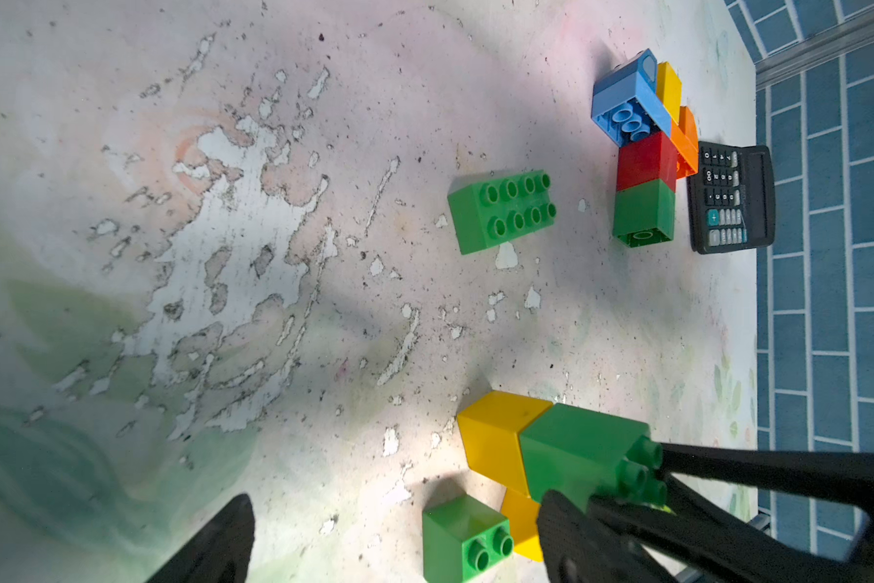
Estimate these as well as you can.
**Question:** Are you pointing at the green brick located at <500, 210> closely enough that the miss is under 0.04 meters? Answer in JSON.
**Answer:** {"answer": false}

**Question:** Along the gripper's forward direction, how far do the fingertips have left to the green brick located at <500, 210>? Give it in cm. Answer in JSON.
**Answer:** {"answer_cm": 11.6}

